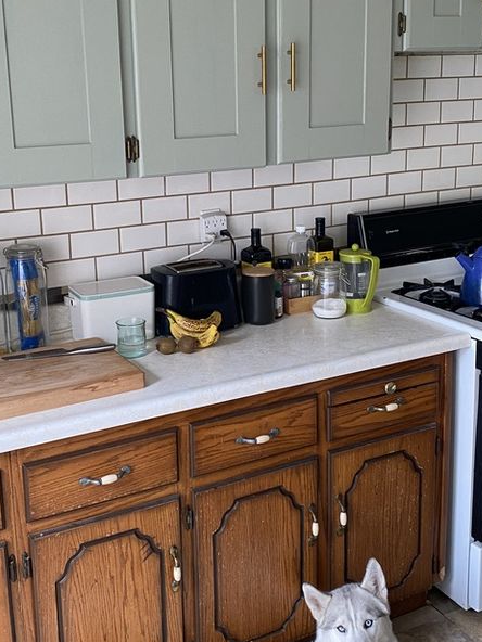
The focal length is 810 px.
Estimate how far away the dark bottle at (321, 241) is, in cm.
278.9
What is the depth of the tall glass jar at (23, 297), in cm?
232.6
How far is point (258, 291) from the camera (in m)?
2.545
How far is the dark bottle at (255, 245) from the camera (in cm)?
265.4
